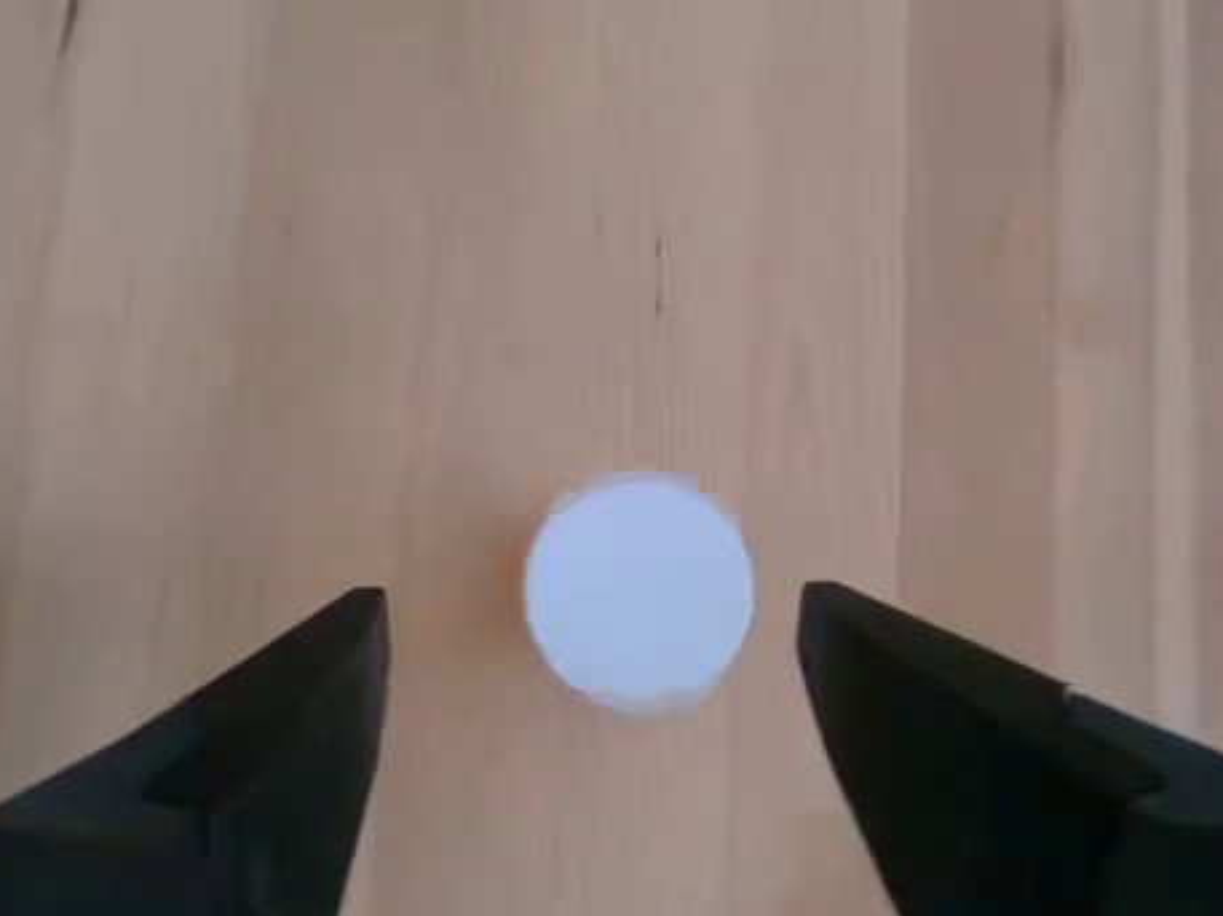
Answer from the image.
[request] Is the white cap at (640,590)'s width under 2.2 cm?
[reply] no
[request] What depth does the camera see the white cap at (640,590) at?
[reply] About 17.0 cm.
